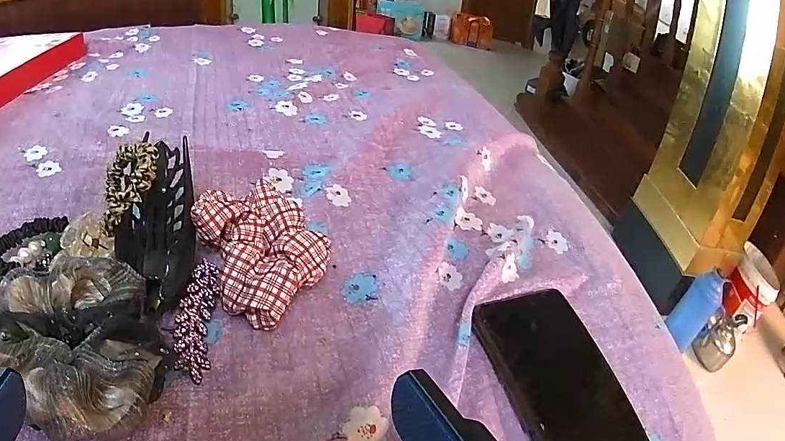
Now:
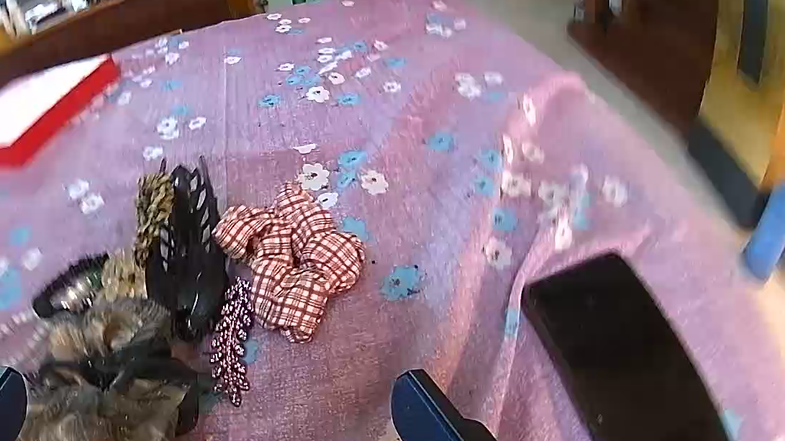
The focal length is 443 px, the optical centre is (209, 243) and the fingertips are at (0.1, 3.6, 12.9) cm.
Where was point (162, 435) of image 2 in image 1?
[137, 397]
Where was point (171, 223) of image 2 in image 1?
[144, 196]
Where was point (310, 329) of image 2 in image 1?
[278, 316]
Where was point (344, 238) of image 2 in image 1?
[316, 236]
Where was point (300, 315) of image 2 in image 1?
[273, 300]
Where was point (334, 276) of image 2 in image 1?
[306, 269]
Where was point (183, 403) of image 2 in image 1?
[157, 368]
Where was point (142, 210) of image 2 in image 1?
[122, 176]
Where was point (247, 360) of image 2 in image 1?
[209, 340]
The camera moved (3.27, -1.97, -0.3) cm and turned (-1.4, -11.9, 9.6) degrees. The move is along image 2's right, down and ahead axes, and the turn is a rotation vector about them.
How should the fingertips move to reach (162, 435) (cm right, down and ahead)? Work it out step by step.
Match in image 1: (137, 397)
Lens distortion: small
Corrected for the turn = (137, 397) rotated by (1.4, 11.9, -9.6) degrees = (255, 386)
Disparity in x = 255 - 162 = 93 px
Pixels from centre = 255 - 209 = 46 px
Depth = (focal length × move right - pixels from centre × move ahead) / disparity = (443 × 3.27 - 46 × (-0.3)) / 93 = (1448.61 - (-13.8)) / 93 = 1462.41 / 93 = 15.7 cm
Right of the camera ≈ -1.8 cm
Down from the camera ≈ 7.3 cm
Offset = (right, down, depth) - fingertips = (-1.8, 7.3, 15.7) - (0.1, 3.6, 12.9) = (-1.9, 3.7, 2.8) cm
Would the fingertips close on that exact spot? no
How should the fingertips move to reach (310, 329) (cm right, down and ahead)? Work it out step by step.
Match in image 1: (278, 316)
Lens distortion: small
Corrected for the turn = (278, 316) rotated by (1.4, 11.9, -9.6) degrees = (387, 288)
Disparity in x = 387 - 310 = 77 px
Pixels from centre = 387 - 209 = 178 px
Depth = (focal length × move right - pixels from centre × move ahead) / disparity = (443 × 3.27 - 178 × (-0.3)) / 77 = (1448.61 - (-53.4)) / 77 = 1502.01 / 77 = 19.5 cm
Right of the camera ≈ 4.6 cm
Down from the camera ≈ 3.9 cm
Offset = (right, down, depth) - fingertips = (4.6, 3.9, 19.5) - (0.1, 3.6, 12.9) = (4.5, 0.3, 6.6) cm
Would the fingertips close on that exact spot? no
